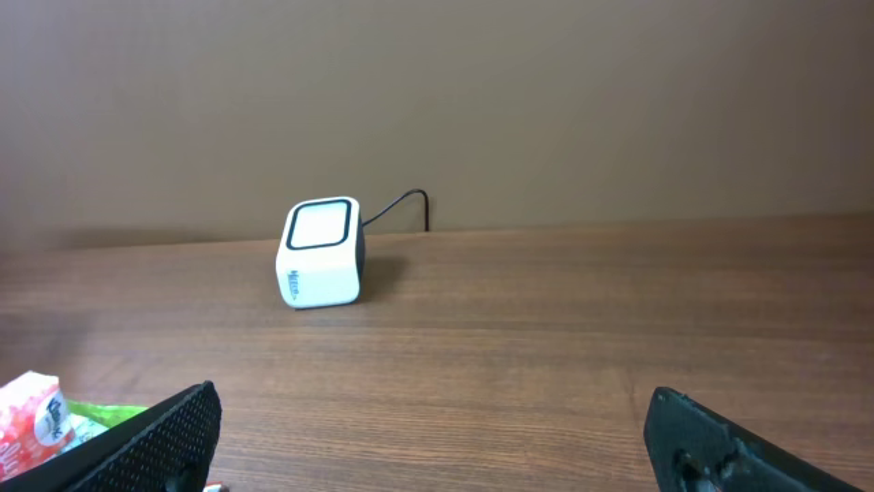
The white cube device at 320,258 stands 3.4 inches high.
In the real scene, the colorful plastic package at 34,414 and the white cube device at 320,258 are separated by 10.2 inches, point to point.
